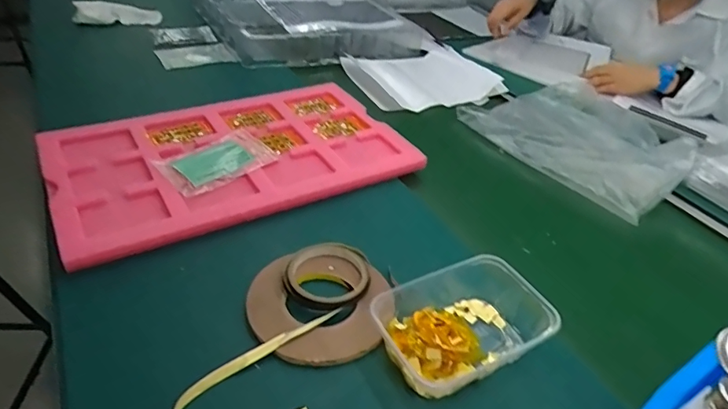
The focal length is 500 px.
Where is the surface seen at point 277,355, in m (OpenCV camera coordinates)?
(-0.082, 0.144, 0.476)

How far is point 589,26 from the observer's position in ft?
4.351

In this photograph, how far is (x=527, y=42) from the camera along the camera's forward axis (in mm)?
1247

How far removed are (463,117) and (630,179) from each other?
30.8 cm

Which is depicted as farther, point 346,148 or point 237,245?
point 346,148

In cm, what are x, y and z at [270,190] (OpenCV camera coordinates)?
(-12.6, -1.8, 66.9)

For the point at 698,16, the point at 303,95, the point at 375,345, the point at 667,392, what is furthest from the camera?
the point at 698,16

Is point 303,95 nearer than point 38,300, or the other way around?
point 303,95

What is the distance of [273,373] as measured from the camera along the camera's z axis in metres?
0.468

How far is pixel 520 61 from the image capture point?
119.1cm

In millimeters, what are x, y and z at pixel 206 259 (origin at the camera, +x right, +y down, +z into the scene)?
(-186, 65, 588)

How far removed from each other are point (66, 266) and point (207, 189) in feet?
0.617

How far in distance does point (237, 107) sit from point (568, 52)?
2.758 ft

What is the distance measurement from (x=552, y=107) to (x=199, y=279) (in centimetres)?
73.0

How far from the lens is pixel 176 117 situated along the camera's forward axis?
823 mm

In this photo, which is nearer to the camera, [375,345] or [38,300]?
[375,345]

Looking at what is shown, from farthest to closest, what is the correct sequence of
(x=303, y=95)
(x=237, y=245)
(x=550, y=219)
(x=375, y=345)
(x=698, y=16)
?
(x=698, y=16), (x=303, y=95), (x=550, y=219), (x=237, y=245), (x=375, y=345)

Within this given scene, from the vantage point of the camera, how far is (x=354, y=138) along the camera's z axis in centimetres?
79.2

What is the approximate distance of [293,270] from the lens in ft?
1.825

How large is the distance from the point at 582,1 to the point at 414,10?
0.432m

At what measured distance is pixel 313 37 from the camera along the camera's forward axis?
41.59 inches

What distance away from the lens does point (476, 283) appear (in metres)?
0.543

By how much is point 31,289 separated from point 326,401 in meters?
1.197
